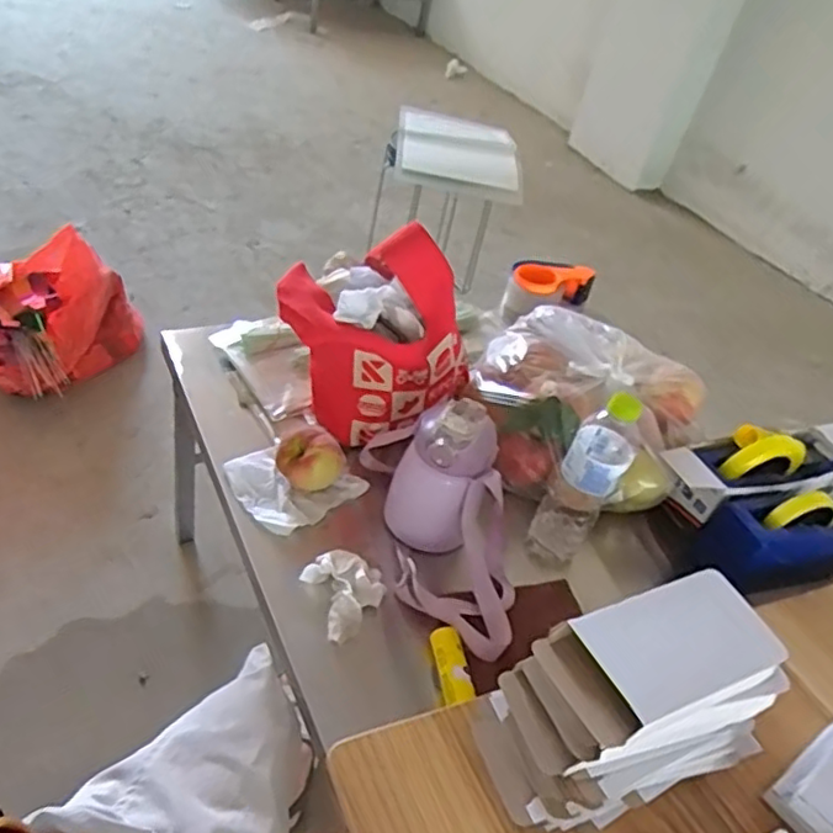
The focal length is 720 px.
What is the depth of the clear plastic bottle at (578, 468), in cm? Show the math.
Edge pixels: (633, 395), (540, 563)
Real size ≈ 22.1 cm
Apparent size = sqrt((633 - 540)^2 + (563 - 395)^2) = 192 px
Distance = focal length * real size / apparent size = 720 * 22.1 / 192 = 82.9 cm
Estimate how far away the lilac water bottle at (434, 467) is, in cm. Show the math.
Edge pixels: (474, 400), (412, 550)
Real size ≈ 18.5 cm
Apparent size = sqrt((474 - 412)^2 + (550 - 400)^2) = 162 px
Distance = focal length * real size / apparent size = 720 * 18.5 / 162 = 82.2 cm
